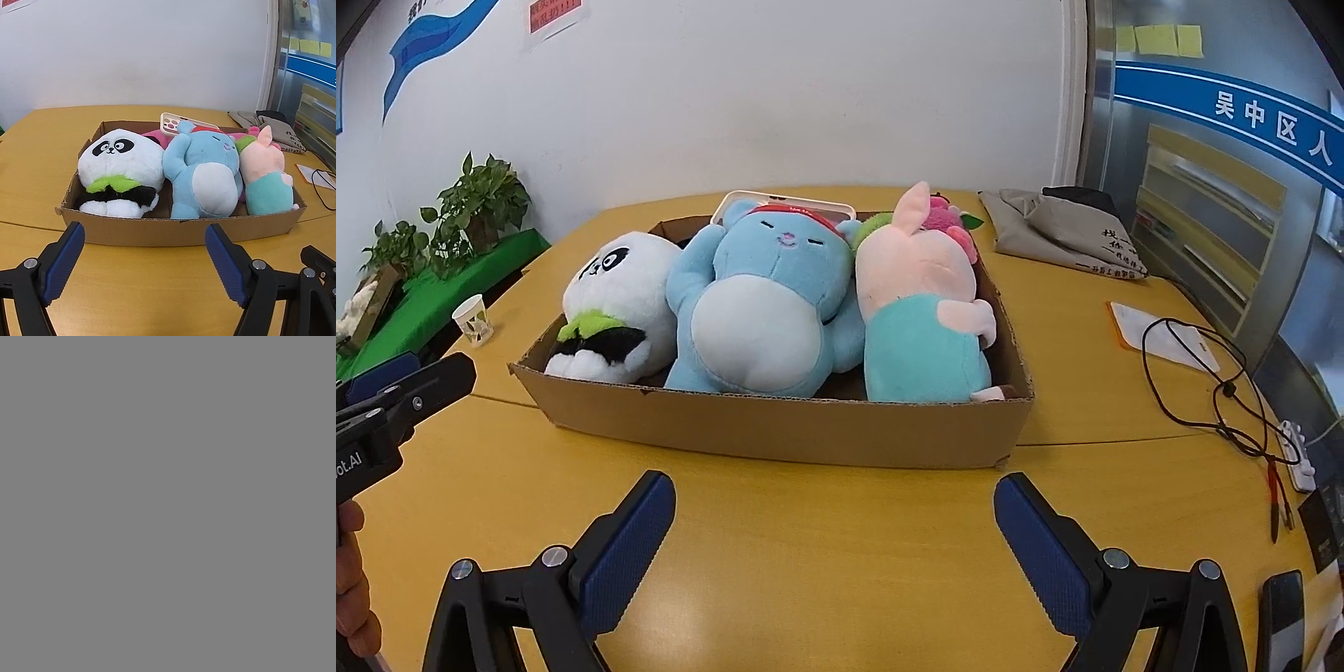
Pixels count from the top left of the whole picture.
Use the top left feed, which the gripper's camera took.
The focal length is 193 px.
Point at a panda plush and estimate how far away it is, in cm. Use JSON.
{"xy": [121, 171], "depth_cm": 29.6}
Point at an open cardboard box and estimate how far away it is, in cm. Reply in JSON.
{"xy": [174, 232], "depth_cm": 26.8}
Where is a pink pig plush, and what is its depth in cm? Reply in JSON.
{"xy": [263, 174], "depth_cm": 29.7}
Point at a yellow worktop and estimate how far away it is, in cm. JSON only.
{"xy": [24, 193], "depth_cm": 38.8}
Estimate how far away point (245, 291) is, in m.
0.062
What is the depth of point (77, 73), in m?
0.832
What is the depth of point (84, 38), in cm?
72.7
